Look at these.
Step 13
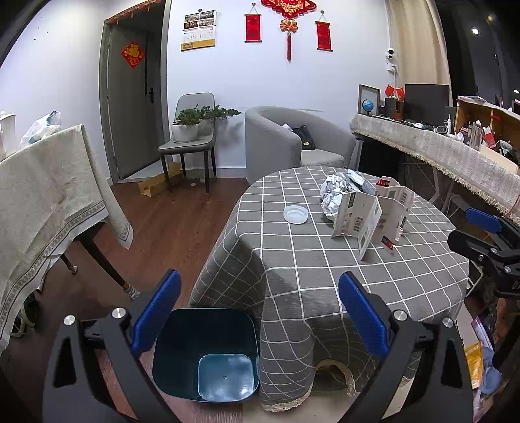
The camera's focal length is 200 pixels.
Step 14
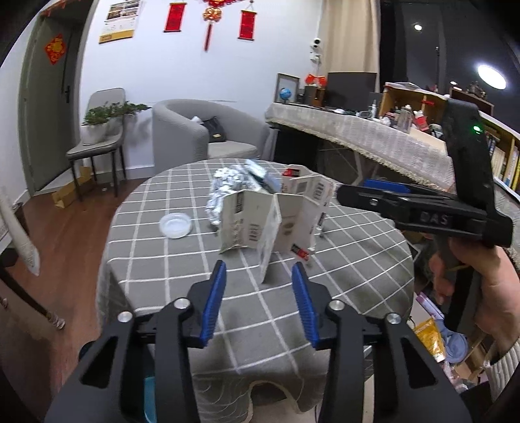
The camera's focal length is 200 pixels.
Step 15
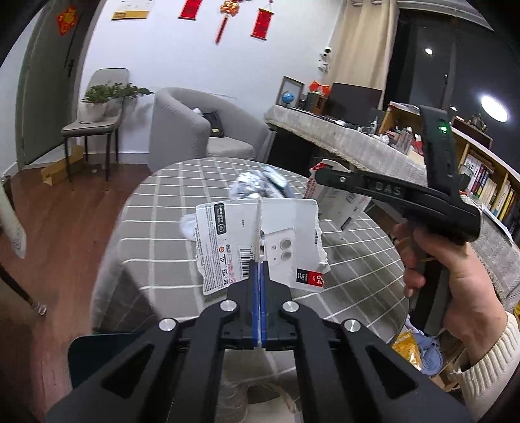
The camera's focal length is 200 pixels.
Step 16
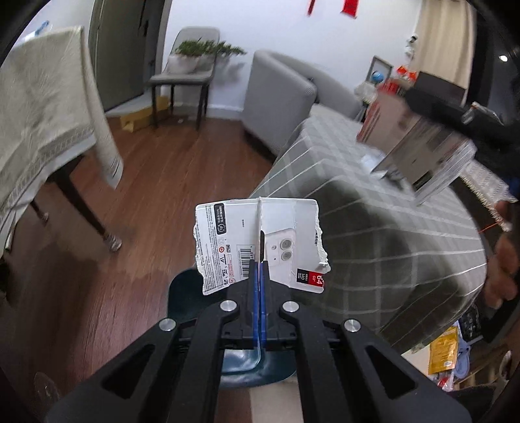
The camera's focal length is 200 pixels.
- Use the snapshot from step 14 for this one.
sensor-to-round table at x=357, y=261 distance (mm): 225
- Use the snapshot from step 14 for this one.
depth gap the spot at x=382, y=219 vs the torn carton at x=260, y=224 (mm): 128
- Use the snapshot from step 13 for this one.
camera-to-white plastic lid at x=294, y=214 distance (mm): 322
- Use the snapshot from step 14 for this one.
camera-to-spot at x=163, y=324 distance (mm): 62
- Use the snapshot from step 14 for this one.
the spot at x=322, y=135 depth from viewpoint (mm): 1131
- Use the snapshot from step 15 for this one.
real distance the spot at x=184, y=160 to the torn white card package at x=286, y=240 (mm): 920
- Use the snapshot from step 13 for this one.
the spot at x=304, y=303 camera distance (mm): 190
